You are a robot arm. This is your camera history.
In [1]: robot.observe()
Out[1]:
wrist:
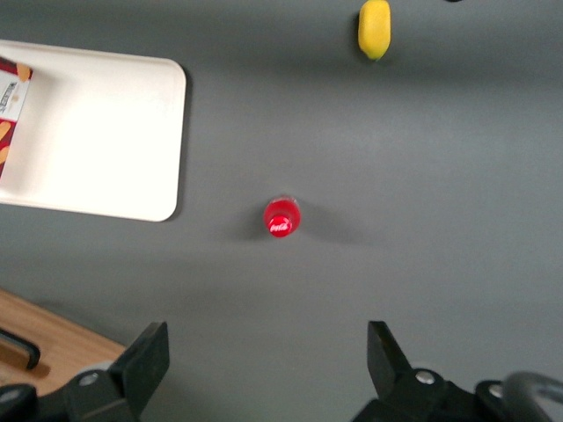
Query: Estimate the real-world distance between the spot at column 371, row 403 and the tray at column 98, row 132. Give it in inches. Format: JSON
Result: {"result_in": 24.3}
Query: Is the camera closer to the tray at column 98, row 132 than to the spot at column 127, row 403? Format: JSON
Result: {"result": false}
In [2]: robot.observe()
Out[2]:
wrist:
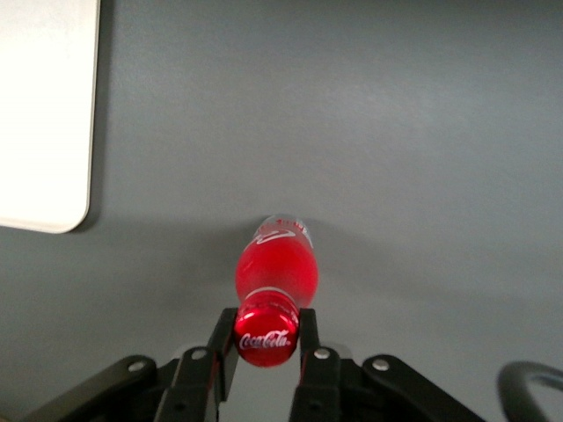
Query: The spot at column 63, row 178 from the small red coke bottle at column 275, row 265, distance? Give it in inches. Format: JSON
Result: {"result_in": 10.9}
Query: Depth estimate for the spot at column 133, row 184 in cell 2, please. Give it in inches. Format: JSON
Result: {"result_in": 13.5}
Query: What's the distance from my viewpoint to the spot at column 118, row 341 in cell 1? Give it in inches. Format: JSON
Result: {"result_in": 23.8}
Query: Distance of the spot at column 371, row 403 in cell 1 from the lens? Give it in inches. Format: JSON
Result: {"result_in": 3.1}
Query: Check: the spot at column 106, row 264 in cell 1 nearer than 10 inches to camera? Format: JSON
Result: {"result": false}
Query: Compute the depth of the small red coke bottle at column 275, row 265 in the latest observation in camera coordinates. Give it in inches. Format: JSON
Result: {"result_in": 7.2}
